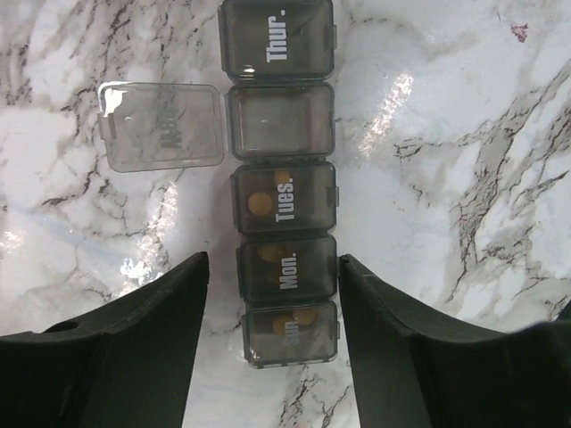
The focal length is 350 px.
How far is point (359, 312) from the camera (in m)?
0.107
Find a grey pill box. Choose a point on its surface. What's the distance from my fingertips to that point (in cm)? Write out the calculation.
Where the fingertips would meet: pixel (272, 262), depth ≈ 14.9 cm
Grey pill box: pixel (282, 40), depth ≈ 12.0 cm
Forward = object depth - fingertip depth = 12.0 - 14.9 = -2.9 cm
Right of the fingertips ≈ 0.4 cm
Down from the fingertips ≈ -8.0 cm
Distance = sqrt(forward^2 + right^2 + down^2) = sqrt((-2.9)^2 + 0.4^2 + (-8.0)^2) = 8.5 cm
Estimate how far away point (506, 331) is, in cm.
18.7
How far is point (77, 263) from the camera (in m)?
0.151
